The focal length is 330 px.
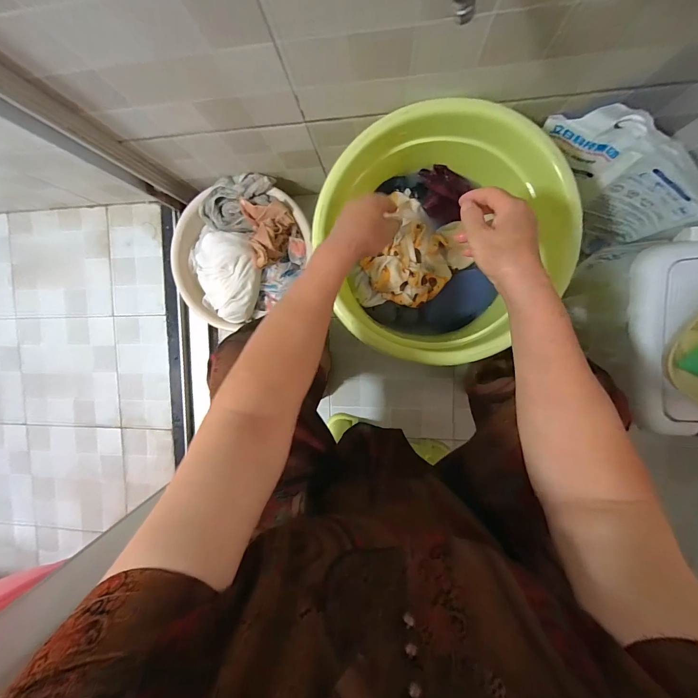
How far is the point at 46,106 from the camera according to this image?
16.74 inches

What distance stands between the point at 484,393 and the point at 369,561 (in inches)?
11.14

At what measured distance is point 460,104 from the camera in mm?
449

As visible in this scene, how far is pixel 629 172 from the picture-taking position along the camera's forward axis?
537 millimetres

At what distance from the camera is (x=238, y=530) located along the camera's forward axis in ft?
0.742

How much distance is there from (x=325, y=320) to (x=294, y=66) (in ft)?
1.045

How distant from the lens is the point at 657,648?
0.213 metres

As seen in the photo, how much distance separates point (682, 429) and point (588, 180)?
422 millimetres

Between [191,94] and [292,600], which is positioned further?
[191,94]

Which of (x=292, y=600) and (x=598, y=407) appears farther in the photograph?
(x=598, y=407)

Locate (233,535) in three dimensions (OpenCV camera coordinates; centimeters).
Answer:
(-7.9, 12.6, 22.3)

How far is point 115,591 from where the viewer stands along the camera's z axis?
0.585ft

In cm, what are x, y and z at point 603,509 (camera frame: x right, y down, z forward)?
(20.5, 13.0, 28.2)

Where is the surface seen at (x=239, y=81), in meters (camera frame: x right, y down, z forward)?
(-0.144, -0.349, 0.421)

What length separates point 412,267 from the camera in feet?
2.009

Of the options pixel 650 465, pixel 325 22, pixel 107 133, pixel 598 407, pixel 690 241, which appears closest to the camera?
pixel 598 407

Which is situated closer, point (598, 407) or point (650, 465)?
point (598, 407)

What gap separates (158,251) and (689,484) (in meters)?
1.406

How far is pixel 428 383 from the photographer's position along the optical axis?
0.835 meters

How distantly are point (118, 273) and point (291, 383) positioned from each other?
31.64 inches

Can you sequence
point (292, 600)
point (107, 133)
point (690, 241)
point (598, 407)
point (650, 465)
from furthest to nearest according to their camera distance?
point (650, 465)
point (107, 133)
point (690, 241)
point (598, 407)
point (292, 600)

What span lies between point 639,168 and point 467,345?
387mm

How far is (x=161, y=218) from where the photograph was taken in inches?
31.90
